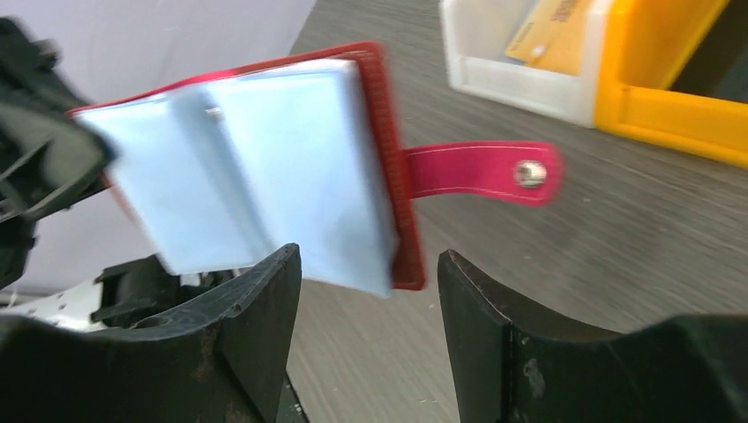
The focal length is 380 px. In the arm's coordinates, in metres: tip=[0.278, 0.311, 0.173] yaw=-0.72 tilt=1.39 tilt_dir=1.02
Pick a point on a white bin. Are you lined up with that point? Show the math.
White bin: at (482, 22)
Spot straight below the gripper: (368, 255)
Gap right in the picture ≈ 0.023 m
Gap up in the picture ≈ 0.204 m
Picture right, in the arm's axes = (cos(yaw), sin(yaw)) = (cos(-0.72), sin(-0.72)) = (0.752, -0.659)
Picture up, in the arm's axes = (-sin(yaw), cos(yaw)) = (0.659, 0.752)
Move = gap right * picture right + gap up * picture up = 0.023 * (0.752, -0.659) + 0.204 * (0.659, 0.752) = (0.152, 0.138) m
New position = tip + move = (0.278, 0.311) + (0.152, 0.138) = (0.430, 0.449) m
Distance to move = sqrt(0.152^2 + 0.138^2) = 0.205 m
Lined up (within 0.02 m)? 0.205 >= 0.02, so no
